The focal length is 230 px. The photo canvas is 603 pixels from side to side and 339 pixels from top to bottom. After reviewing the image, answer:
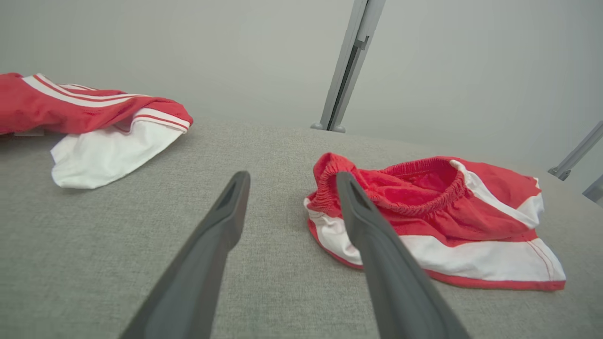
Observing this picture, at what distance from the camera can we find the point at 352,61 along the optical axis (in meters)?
0.646

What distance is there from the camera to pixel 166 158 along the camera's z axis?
10.31 inches

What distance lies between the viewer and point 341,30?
577 millimetres

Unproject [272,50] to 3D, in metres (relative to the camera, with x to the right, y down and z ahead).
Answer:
(-0.072, -0.288, 0.587)

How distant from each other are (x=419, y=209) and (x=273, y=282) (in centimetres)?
13.6

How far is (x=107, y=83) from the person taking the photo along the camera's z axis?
1.937 feet

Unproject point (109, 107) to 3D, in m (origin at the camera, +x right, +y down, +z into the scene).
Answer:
(-0.224, -0.065, 0.264)

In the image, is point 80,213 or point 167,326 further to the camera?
point 80,213

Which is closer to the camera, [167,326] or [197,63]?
[167,326]

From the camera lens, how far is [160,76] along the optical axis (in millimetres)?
595

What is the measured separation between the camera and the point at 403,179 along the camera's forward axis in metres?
0.254

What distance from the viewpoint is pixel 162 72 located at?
591mm

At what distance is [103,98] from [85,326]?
0.248m

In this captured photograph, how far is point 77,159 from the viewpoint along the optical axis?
216 millimetres

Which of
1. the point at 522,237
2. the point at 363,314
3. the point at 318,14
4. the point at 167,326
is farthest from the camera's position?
the point at 318,14

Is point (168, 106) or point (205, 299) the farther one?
point (168, 106)

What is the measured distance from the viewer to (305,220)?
0.737 ft

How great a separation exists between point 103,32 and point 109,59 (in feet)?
0.204

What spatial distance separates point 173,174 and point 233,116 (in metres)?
0.466

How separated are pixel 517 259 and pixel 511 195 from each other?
2.52 inches

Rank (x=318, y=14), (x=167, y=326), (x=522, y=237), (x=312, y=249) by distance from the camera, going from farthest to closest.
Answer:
(x=318, y=14) → (x=522, y=237) → (x=312, y=249) → (x=167, y=326)

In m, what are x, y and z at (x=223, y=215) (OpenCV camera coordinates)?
(-0.026, 0.018, 0.078)

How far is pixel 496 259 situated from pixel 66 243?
1.199 feet
